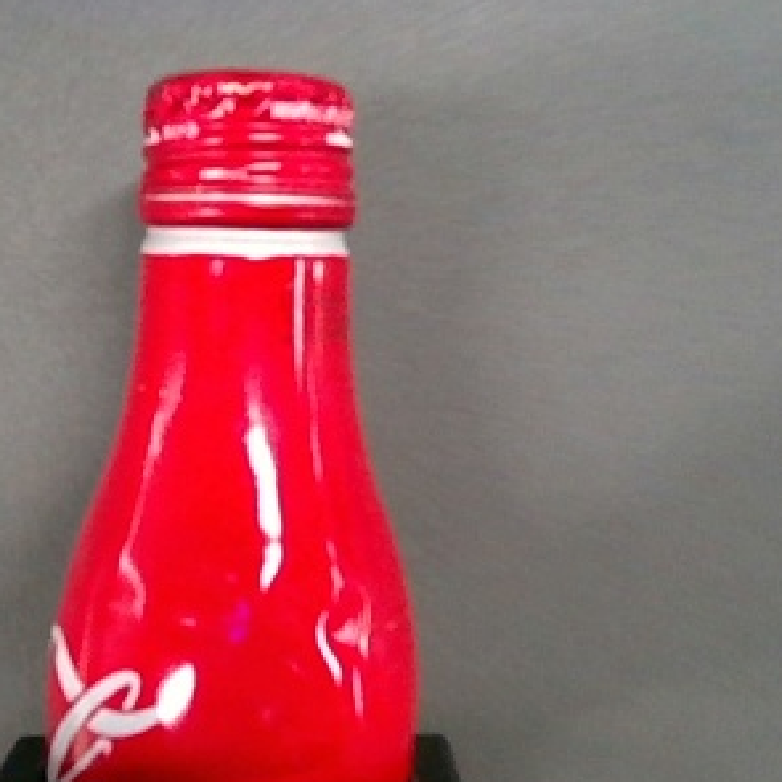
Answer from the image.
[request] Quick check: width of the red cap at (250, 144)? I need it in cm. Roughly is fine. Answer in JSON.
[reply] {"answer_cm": 2}
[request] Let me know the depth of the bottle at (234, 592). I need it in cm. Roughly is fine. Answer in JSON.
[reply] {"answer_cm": 12}
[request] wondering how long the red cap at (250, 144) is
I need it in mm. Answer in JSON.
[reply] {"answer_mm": 26}
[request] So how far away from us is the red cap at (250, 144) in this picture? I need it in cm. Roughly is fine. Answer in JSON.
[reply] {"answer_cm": 12}
